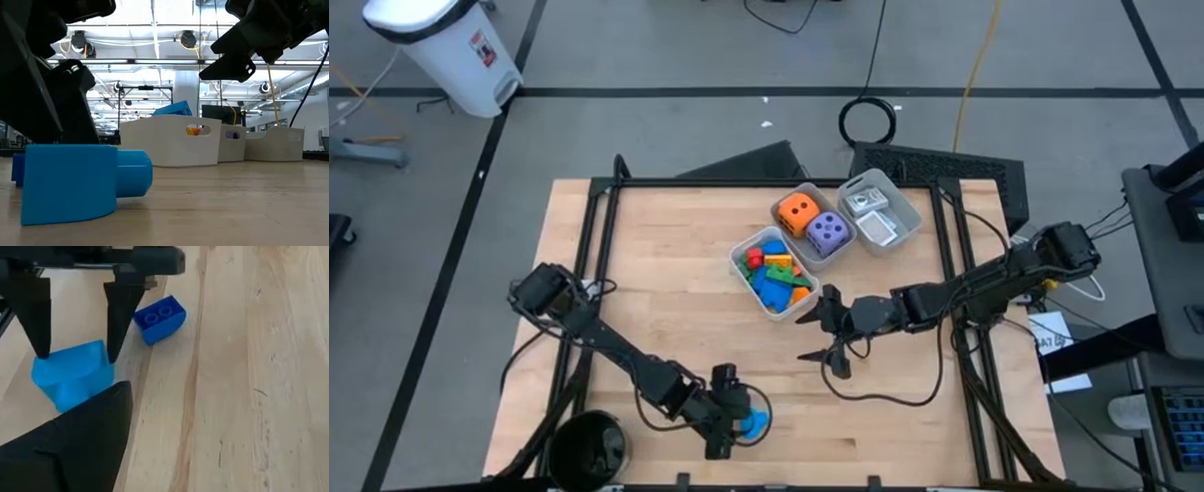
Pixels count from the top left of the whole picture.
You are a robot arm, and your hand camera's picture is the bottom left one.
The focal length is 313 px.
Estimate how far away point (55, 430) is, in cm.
7.0
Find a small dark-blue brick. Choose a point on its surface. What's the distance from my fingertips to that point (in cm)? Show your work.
Where the fingertips would meet: pixel (236, 395), depth ~ 10.9 cm
Small dark-blue brick: pixel (158, 319), depth ~ 30.7 cm
Ahead = object depth - fingertip depth = 30.7 - 10.9 = 19.8 cm
Right of the fingertips ~ -5.7 cm
Down from the fingertips ~ -4.1 cm
Distance = sqrt(ahead**2 + right**2 + down**2) = sqrt(19.8**2 + (-5.7)**2 + (-4.1)**2) = 21.0 cm
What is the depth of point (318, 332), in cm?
29.9
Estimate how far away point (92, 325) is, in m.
0.346
